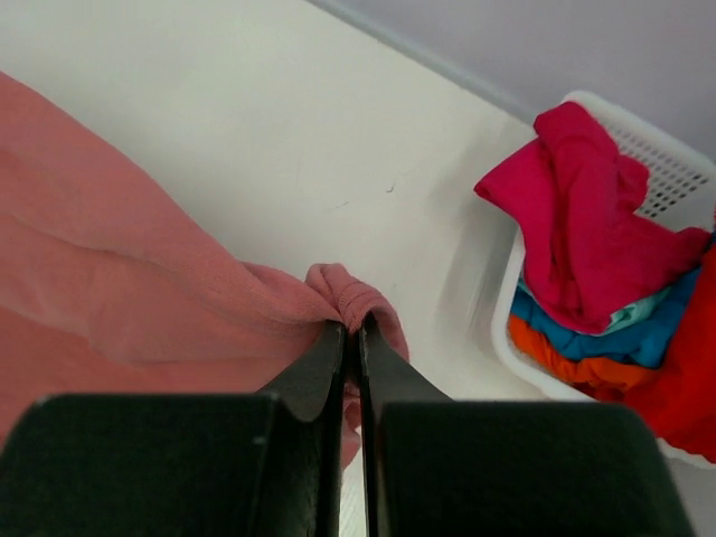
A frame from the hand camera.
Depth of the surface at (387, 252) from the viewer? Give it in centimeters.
That's 49.6 cm.
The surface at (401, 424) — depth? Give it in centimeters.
Depth: 3.3 cm.
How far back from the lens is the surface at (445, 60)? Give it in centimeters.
Approximately 61.3 cm.
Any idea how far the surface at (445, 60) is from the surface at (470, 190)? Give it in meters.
About 0.206 m.
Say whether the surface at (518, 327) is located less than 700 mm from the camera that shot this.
yes
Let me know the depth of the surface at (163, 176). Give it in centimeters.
46.9 cm or so.
